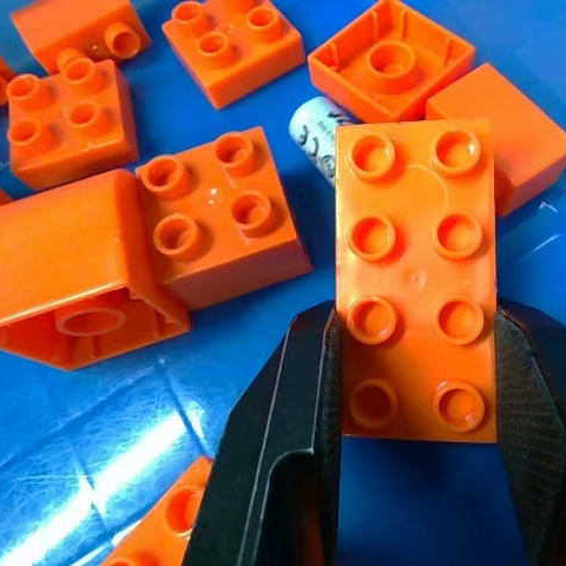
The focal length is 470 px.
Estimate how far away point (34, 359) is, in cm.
9.9
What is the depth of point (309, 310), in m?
0.087
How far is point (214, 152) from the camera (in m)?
0.105
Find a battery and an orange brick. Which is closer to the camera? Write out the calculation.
Battery: pixel (315, 133), depth ≈ 12.1 cm
Orange brick: pixel (416, 295), depth ≈ 8.8 cm
Compare the depths: 8.8 < 12.1
Closer: orange brick
